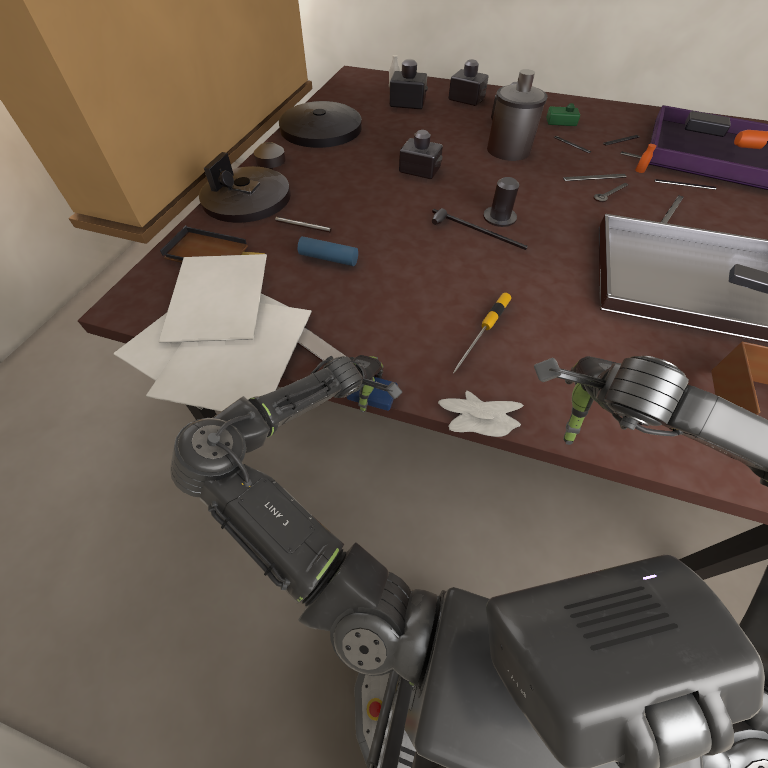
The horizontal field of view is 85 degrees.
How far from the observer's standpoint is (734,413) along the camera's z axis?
0.447 m

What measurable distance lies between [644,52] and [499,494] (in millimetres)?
2257

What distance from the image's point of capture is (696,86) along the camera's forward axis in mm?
2091

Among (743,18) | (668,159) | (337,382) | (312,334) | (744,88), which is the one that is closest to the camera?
(337,382)

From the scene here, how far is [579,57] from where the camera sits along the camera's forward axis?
2.144m

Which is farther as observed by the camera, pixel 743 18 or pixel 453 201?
pixel 743 18

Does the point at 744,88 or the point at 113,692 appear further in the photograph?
the point at 744,88

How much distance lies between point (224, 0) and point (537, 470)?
222.6 cm

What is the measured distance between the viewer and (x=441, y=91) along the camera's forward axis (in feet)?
6.903

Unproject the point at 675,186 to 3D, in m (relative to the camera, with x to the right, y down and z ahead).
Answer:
(1.111, -0.753, 1.594)

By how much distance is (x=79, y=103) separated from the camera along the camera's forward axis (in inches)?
46.63

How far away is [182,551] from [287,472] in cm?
47.3

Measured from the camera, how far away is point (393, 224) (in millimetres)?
1437

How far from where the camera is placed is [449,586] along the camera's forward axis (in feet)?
4.940

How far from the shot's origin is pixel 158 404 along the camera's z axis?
1950mm

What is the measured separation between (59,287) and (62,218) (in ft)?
1.185

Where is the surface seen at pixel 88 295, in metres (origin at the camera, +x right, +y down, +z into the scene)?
(-1.678, -0.502, 2.375)

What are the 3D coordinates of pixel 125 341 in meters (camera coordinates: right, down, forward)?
(-0.722, -0.119, 1.168)

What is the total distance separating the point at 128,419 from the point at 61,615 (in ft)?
2.581

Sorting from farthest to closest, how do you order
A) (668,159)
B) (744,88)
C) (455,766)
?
(744,88) → (668,159) → (455,766)

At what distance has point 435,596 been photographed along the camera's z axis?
55.0 centimetres

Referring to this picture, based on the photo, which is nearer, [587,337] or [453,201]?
[587,337]

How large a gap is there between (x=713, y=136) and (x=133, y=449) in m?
2.858
